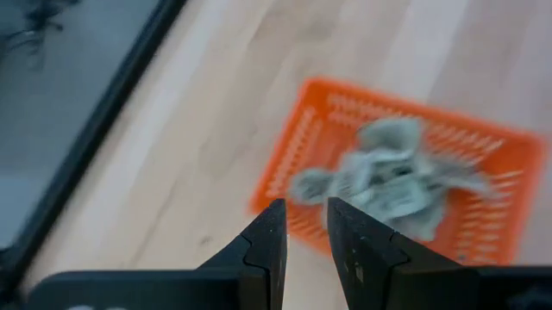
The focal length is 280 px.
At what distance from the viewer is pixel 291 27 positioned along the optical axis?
294mm

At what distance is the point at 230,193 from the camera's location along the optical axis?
263 mm

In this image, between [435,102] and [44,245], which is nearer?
[435,102]

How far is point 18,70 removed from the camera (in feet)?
5.944

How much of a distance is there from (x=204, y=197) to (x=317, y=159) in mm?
114

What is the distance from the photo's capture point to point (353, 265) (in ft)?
0.258

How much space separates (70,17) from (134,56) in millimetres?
2061

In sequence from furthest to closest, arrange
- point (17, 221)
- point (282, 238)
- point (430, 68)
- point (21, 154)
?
point (21, 154), point (17, 221), point (430, 68), point (282, 238)

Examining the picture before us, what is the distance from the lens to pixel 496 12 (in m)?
0.239

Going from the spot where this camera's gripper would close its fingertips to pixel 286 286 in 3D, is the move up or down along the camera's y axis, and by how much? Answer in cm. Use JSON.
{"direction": "down", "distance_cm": 8.7}

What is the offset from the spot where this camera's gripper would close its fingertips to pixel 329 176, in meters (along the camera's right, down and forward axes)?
(0.032, -0.003, 0.124)

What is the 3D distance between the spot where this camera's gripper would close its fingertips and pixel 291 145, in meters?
0.108

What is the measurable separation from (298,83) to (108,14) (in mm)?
1971

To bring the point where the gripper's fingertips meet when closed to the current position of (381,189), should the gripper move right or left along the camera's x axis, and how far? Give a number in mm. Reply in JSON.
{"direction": "right", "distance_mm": 65}

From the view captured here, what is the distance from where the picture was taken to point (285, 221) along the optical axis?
8.6 centimetres

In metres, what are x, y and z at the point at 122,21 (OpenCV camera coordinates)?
(-0.936, -0.816, 1.657)

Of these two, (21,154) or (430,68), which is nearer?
(430,68)

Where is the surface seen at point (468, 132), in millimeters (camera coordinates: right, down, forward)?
(122, -16, 177)

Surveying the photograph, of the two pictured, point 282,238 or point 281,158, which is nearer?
point 282,238

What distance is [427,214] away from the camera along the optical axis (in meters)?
0.199

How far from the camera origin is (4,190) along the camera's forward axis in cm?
156.8

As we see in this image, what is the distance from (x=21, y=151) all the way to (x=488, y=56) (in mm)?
2165

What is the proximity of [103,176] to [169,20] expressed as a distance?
0.658 feet

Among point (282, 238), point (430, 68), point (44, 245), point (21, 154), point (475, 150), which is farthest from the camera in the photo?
point (21, 154)

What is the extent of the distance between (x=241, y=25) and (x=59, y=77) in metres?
1.914

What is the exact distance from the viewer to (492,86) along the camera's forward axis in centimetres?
22.4

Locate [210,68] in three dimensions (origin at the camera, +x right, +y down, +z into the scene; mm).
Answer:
(-75, -99, 309)
